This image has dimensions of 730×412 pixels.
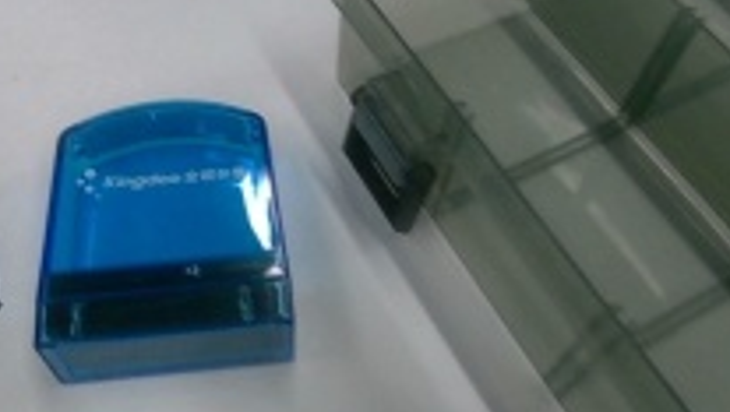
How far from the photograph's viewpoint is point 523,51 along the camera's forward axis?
0.711ft

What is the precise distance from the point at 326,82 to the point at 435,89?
0.056m

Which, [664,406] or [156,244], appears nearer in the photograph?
[664,406]

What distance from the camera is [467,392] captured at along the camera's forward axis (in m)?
0.165

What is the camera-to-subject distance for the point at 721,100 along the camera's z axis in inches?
6.98

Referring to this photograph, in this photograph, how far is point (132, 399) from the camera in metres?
0.158

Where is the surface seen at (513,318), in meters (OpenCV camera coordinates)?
(0.031, 0.024, 0.167)

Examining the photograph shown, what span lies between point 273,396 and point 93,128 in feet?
0.233

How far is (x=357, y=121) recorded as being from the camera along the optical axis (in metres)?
0.173

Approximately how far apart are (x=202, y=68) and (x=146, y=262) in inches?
2.79

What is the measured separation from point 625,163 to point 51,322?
142mm

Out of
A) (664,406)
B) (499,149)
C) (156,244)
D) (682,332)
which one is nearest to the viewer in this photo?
(664,406)

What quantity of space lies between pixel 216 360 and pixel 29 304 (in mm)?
45

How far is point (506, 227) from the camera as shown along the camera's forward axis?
15.3 cm

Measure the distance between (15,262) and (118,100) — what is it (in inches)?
1.99

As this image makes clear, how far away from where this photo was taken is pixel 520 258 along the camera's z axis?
0.153 m

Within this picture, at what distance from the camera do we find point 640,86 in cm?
19.7

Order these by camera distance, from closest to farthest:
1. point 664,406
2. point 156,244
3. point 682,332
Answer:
point 664,406 → point 156,244 → point 682,332

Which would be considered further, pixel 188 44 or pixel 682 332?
pixel 188 44

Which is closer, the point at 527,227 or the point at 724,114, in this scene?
the point at 527,227

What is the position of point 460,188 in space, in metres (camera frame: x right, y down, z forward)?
(0.019, -0.004, 0.161)

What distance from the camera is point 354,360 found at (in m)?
0.166

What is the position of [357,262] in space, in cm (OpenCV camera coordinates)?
(-0.2, 1.3, 17.8)
